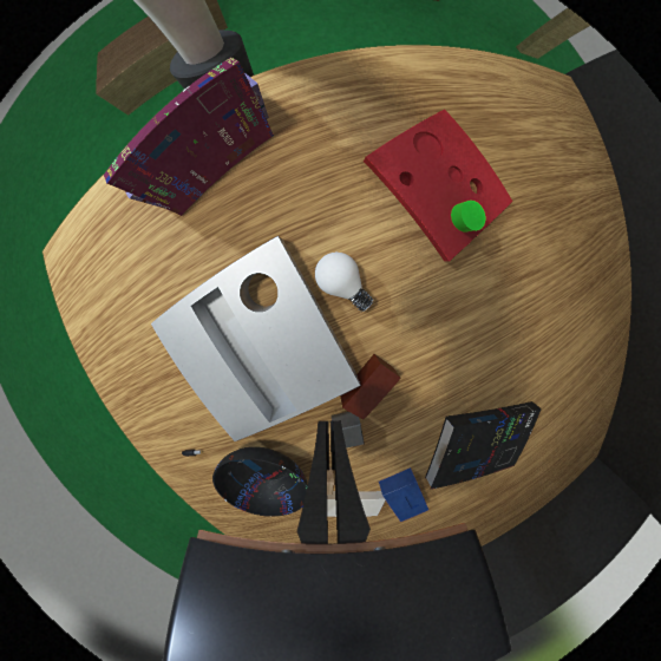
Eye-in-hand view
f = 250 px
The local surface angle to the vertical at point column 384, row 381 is 90 degrees.
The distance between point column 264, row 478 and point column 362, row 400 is 18.2 centimeters.
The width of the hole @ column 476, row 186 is 1.8 centimeters.
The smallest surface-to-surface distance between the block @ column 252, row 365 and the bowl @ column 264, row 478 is 1.1 centimeters.
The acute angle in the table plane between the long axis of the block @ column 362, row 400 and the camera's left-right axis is 53 degrees.
